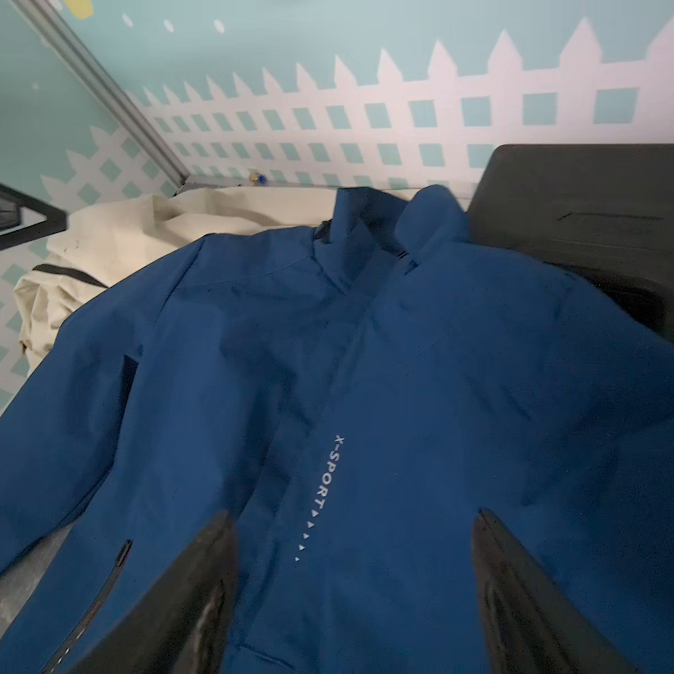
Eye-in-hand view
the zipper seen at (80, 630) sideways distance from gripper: 25.4 cm left.
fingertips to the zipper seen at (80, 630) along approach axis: 13.0 cm.
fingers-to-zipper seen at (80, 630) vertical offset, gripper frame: 30.1 cm down.
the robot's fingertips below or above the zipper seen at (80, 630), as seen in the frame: Above.
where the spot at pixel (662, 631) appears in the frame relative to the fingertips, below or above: Below.
